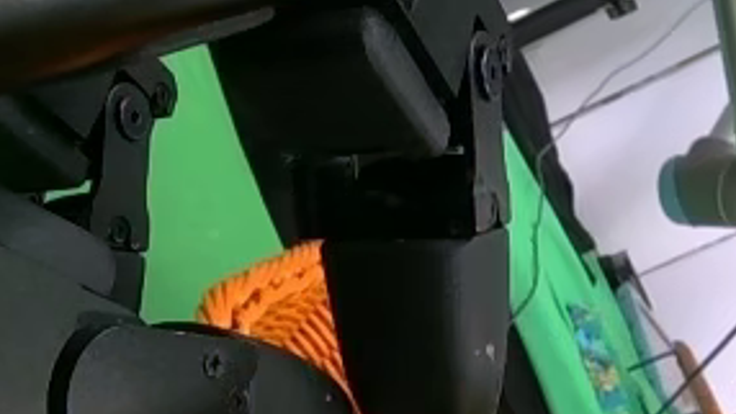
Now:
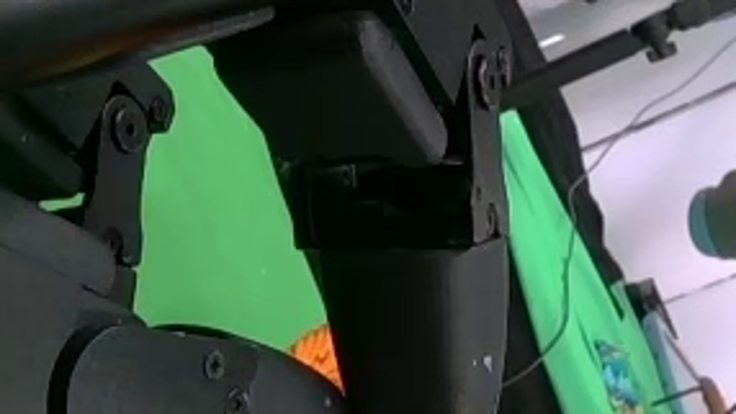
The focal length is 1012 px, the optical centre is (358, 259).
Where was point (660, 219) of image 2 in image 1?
[630, 190]
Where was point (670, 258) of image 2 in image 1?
[642, 228]
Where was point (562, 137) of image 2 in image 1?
[528, 105]
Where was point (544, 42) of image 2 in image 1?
[512, 15]
